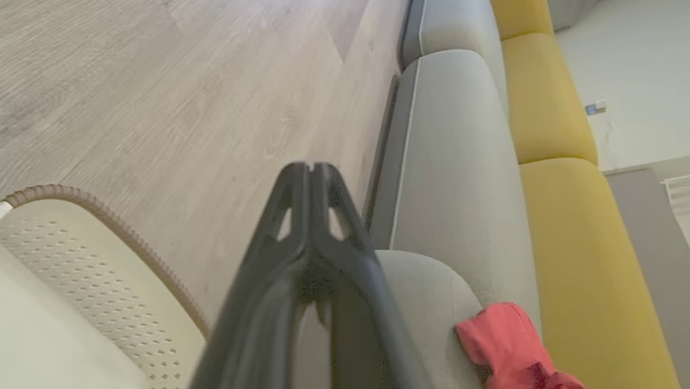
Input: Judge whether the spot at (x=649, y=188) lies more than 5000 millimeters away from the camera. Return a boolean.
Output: False
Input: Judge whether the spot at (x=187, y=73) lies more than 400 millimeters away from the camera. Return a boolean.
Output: True
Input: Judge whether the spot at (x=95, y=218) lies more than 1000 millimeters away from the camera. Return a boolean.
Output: False
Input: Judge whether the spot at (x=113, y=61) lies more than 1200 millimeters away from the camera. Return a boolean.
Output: False
